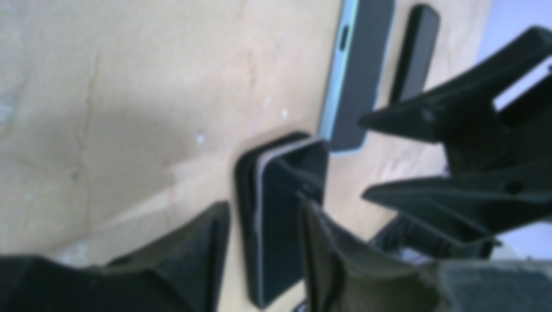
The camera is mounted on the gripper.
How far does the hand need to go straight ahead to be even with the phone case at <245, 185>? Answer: 3.1 centimeters or so.
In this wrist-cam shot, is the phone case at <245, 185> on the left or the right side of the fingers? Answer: Left, no doubt.
